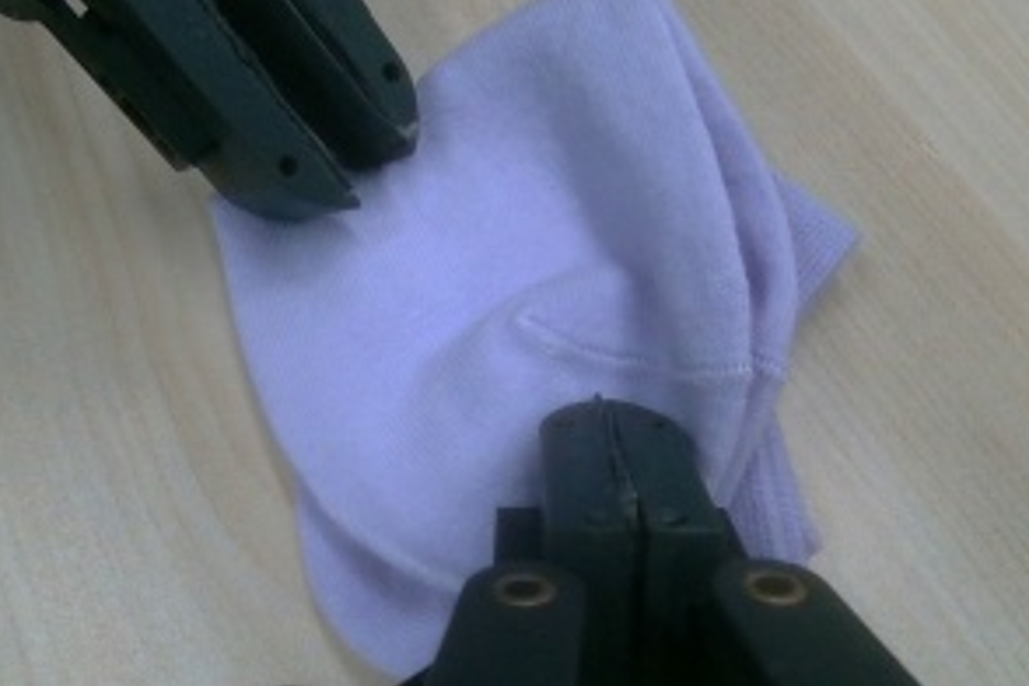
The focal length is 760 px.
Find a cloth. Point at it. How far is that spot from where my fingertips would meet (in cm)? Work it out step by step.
Where the fingertips would meet: at (590, 457), depth ~ 11.2 cm
Cloth: at (586, 253), depth ~ 10.6 cm
Ahead = object depth - fingertip depth = 10.6 - 11.2 = -0.6 cm
Right of the fingertips ~ -0.1 cm
Down from the fingertips ~ -2.9 cm
Straight-line distance = sqrt(ahead**2 + right**2 + down**2) = sqrt((-0.6)**2 + (-0.1)**2 + (-2.9)**2) = 3.0 cm
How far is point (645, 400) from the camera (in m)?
0.098
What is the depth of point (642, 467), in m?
0.077
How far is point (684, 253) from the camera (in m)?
0.095
